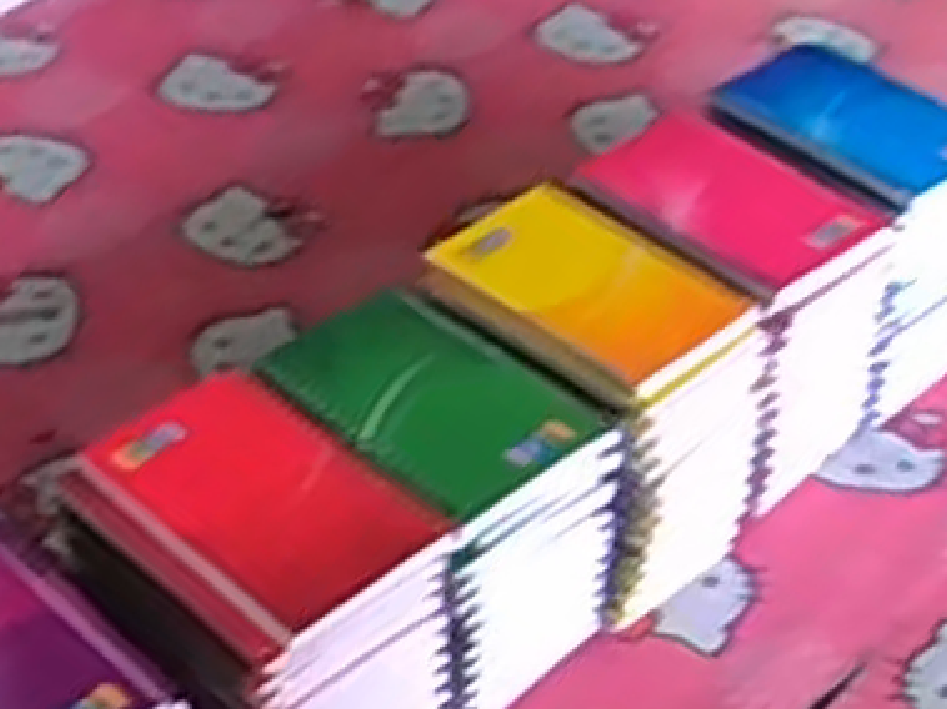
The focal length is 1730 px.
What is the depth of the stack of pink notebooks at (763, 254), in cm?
87.2
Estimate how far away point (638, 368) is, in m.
0.771
